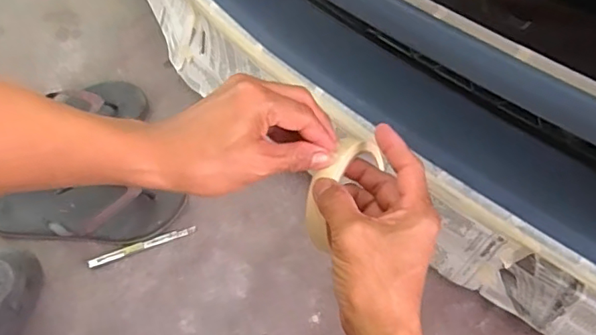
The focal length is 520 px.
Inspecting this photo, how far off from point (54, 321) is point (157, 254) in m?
0.151

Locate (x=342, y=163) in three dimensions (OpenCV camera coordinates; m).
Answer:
(0.034, -0.003, 0.399)

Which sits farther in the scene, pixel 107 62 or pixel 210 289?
pixel 107 62

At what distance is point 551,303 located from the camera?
56.2 cm

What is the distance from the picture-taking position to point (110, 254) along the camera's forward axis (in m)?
0.716

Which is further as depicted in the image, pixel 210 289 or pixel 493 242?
pixel 210 289

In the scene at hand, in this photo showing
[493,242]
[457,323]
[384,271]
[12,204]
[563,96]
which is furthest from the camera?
[12,204]

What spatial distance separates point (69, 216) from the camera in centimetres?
73.3

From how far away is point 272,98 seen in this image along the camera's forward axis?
357mm

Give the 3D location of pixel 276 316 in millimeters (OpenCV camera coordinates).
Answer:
(-28, 193, 672)

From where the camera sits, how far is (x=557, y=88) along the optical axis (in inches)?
14.64

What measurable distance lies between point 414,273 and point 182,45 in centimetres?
55.9

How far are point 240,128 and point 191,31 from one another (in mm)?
453

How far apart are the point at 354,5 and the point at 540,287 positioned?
0.355 meters

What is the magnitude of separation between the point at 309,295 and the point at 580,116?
1.356ft

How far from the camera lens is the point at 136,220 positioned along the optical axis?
2.381 feet

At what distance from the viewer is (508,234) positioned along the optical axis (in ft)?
1.715

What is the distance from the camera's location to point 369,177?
413 millimetres

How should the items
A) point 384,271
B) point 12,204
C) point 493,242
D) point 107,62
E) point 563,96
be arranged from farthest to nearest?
point 107,62
point 12,204
point 493,242
point 563,96
point 384,271

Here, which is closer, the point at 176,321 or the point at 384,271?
the point at 384,271

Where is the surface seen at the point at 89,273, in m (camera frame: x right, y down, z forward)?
(-0.286, 0.144, 0.712)

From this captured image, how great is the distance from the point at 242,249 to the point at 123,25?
45.1 centimetres

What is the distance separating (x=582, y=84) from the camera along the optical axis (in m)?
0.354
